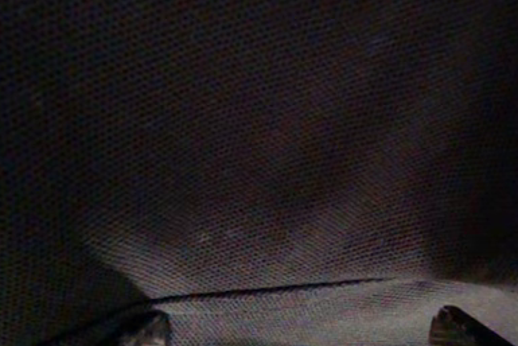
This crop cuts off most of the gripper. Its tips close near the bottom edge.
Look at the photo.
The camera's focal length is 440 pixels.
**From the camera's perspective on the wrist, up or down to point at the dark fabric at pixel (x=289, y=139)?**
Shift up.

